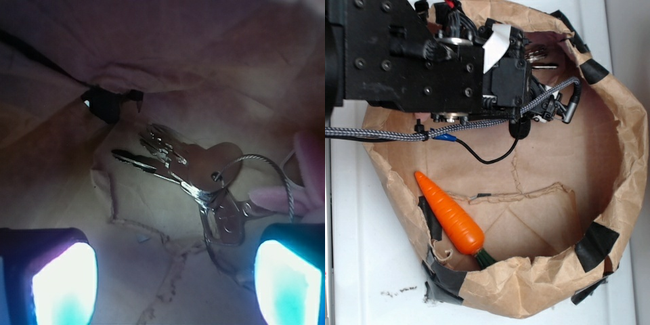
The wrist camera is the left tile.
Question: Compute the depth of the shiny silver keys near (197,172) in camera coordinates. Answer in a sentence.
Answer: The shiny silver keys near (197,172) is at a depth of 4.6 in.

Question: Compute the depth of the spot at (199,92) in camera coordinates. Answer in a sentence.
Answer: The spot at (199,92) is at a depth of 4.6 in.

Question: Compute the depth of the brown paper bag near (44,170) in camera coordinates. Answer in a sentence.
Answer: The brown paper bag near (44,170) is at a depth of 5.1 in.

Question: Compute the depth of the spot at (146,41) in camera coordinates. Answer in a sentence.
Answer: The spot at (146,41) is at a depth of 2.9 in.

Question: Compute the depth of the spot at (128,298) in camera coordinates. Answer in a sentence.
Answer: The spot at (128,298) is at a depth of 4.1 in.

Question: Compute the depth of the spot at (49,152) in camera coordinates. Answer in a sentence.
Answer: The spot at (49,152) is at a depth of 5.2 in.

